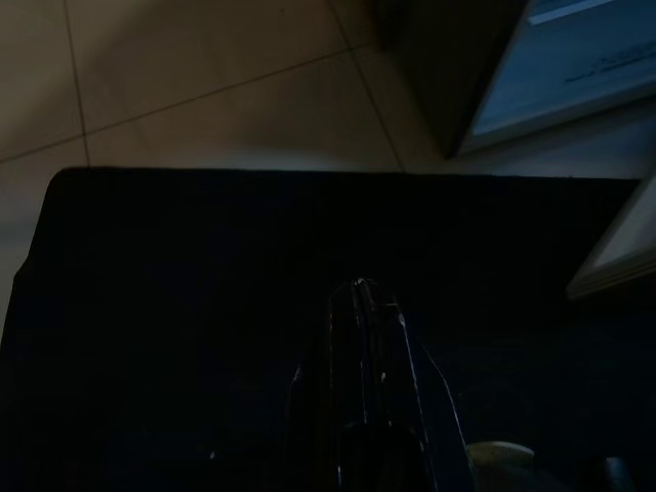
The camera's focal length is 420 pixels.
Q: Work out how far pixel (167, 146) is from the camera's viewpoint.
A: About 80.0 cm.
Q: Work out how far pixel (117, 55) is from the camera's viewpoint.
A: About 88.3 cm.
Q: Work out how far pixel (367, 64) is from the camera's viewpoint.
A: About 83.6 cm.
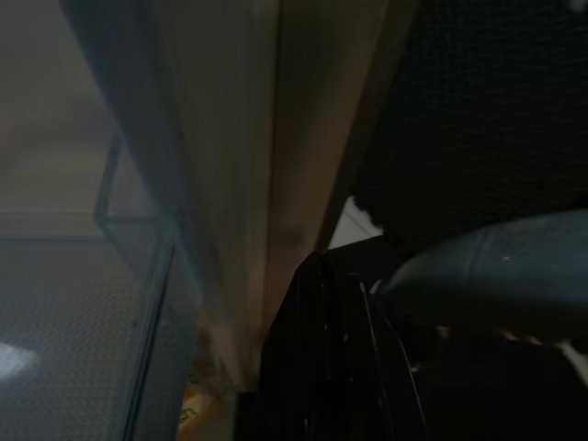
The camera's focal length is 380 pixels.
Q: Work out how far pixel (403, 354) is from the camera's viewpoint.
A: About 7.3 cm.
Q: Work out how far pixel (557, 278) is from the camera's viewpoint.
A: About 26.0 cm.
Q: Work out how far pixel (295, 345) is from the camera's viewpoint.
A: About 7.5 cm.
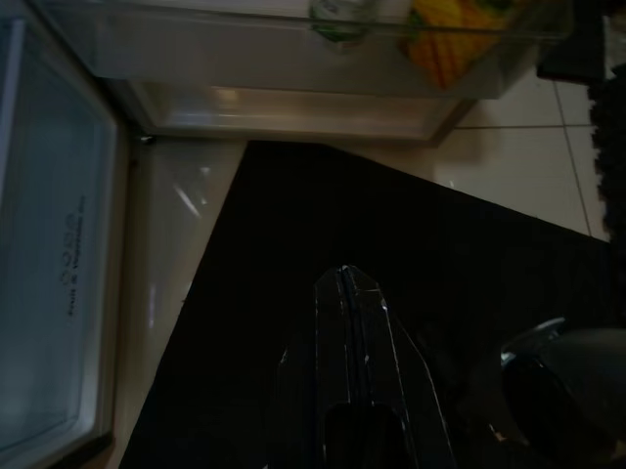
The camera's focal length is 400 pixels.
Q: Work out how far pixel (605, 263) is from the camera's viewpoint.
A: About 73.0 cm.
Q: Work out how far pixel (462, 61) is from the camera's viewpoint.
A: About 35.7 cm.
Q: Work out how far pixel (491, 147) is from the camera's viewpoint.
A: About 75.4 cm.
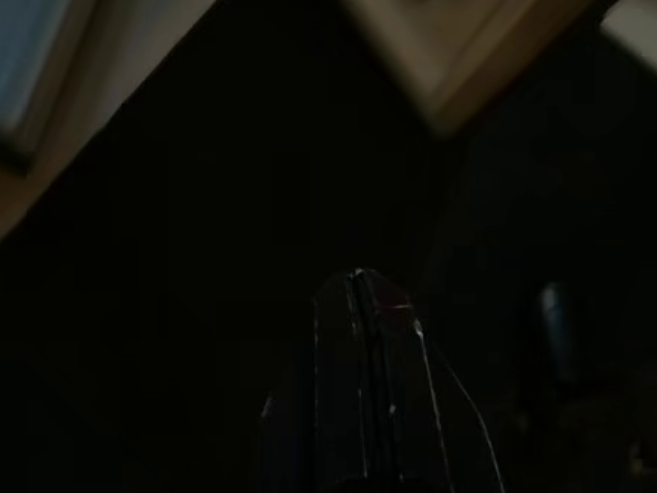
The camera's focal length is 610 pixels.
Q: Work out how far pixel (515, 18) is from the camera's viewpoint.
A: About 46.6 cm.
Q: Work out how far pixel (514, 404) is from the camera's viewpoint.
A: About 66.4 cm.
Q: Work out how far pixel (312, 464) is from the camera's viewpoint.
A: About 7.0 cm.
